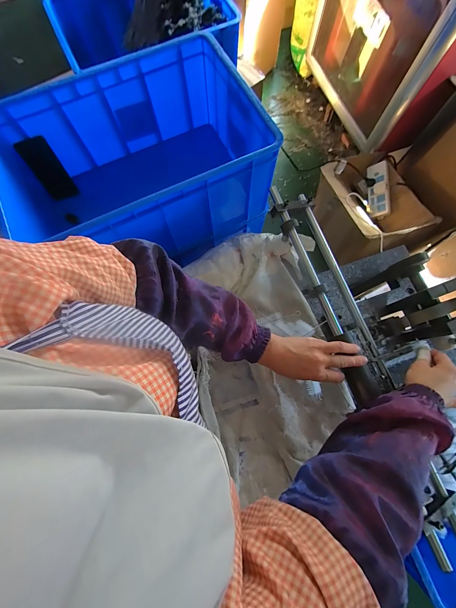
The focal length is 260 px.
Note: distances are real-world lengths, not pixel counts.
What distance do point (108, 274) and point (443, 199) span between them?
1325 millimetres

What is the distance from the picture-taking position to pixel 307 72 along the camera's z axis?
1.59 metres

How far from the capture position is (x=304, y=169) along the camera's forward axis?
1411mm

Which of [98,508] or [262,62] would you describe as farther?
[262,62]

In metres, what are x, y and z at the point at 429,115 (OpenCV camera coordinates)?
(0.838, -0.783, 1.087)

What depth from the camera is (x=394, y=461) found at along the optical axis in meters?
0.29

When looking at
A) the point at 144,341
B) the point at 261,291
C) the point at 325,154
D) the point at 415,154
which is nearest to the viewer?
the point at 144,341

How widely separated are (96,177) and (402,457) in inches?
41.41

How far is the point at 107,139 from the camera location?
80.0cm

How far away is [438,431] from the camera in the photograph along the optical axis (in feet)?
1.08

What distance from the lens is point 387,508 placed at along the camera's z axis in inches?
10.36

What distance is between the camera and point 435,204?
1.09 meters

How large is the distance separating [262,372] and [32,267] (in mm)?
433

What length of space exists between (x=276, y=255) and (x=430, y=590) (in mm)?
711

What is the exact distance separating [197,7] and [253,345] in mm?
1277

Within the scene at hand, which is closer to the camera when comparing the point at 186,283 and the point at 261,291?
the point at 186,283

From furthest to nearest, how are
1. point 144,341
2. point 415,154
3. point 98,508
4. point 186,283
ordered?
1. point 415,154
2. point 186,283
3. point 144,341
4. point 98,508

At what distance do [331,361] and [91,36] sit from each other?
156.5 cm

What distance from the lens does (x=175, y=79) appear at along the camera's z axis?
2.409 ft

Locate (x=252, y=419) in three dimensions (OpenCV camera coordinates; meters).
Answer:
(0.055, 0.253, 0.572)

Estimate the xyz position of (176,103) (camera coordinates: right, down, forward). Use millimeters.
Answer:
(-157, -606, 790)

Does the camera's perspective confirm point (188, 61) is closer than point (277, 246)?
No

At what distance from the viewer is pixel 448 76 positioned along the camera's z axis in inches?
34.82
